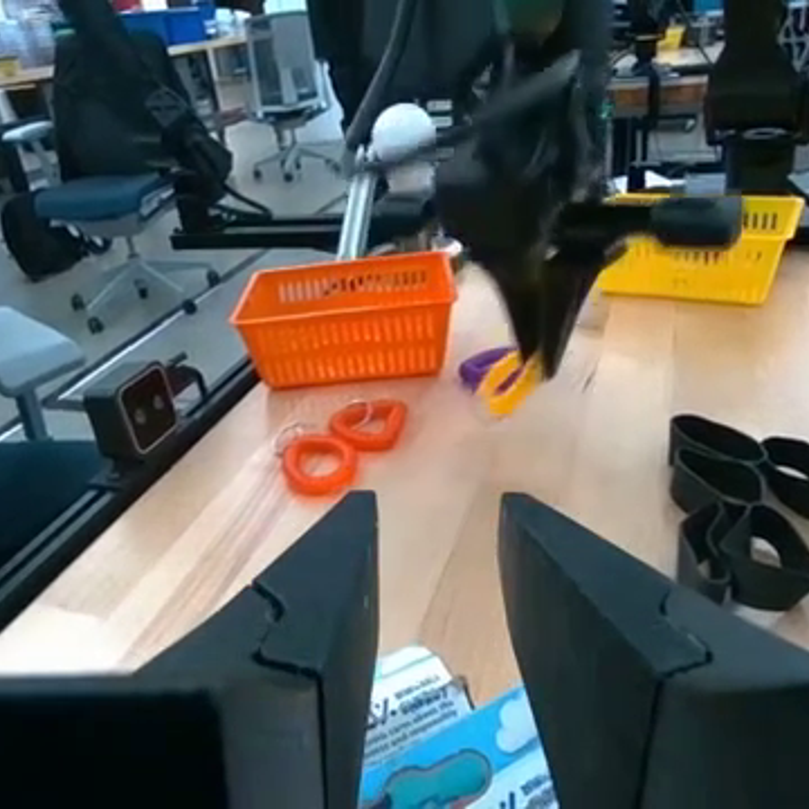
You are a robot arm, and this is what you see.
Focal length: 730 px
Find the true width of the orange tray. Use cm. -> About 13.8 cm.
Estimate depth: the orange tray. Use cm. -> About 47.6 cm.
